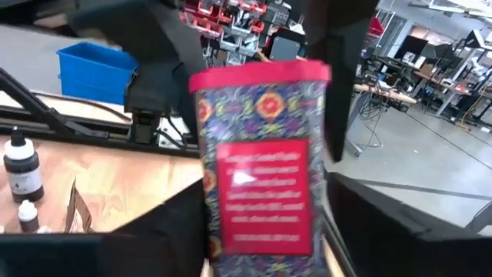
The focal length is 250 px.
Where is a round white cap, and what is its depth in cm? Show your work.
Pixel: (28, 211)
Opposite edges: (28, 200), (28, 221)
Size in pixels = 221 - 200 = 21 px
Physical size ≈ 2.6 cm
Distance = focal length · physical size / size in pixels = 250 · 2.6 / 21 = 31.0 cm
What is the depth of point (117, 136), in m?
0.514
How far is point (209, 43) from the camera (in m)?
1.970
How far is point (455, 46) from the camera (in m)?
4.731
